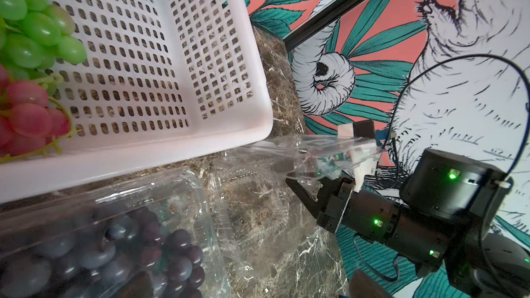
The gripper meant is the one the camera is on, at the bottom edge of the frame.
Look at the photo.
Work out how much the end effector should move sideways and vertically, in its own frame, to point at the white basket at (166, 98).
10 cm to the left and 4 cm up.
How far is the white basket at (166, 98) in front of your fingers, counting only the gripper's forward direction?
21 cm.
